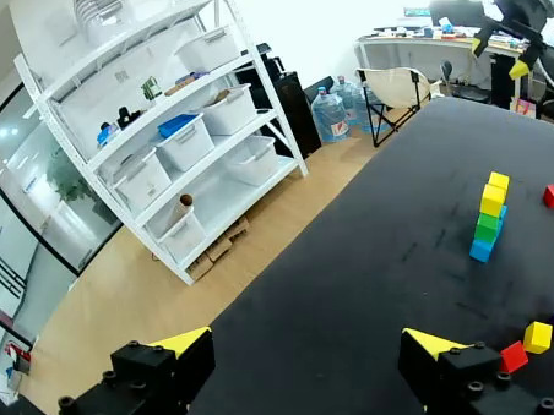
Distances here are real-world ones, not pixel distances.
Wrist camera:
<question>Length of the straight line joining pixel (322, 159) and pixel (501, 163)? Roughly is fine.</question>
<answer>161 cm</answer>
<question>What margin of depth does pixel (293, 170) have over pixel (462, 285)? Roughly is fine.</question>
<answer>173 cm</answer>
<question>Which is nearer in depth, pixel (322, 159) or pixel (501, 163)?</question>
<answer>pixel (501, 163)</answer>
<question>Taking 80 cm as the threshold, is pixel (272, 23) beyond it from the camera? (Y/N)</question>
<answer>Y</answer>
<question>Please report the distance between the lens and pixel (419, 306). Roughly is fine.</question>
<answer>28 cm</answer>
